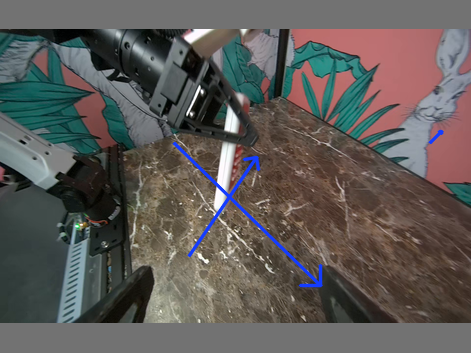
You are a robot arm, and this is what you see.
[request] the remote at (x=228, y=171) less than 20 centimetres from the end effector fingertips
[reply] Yes
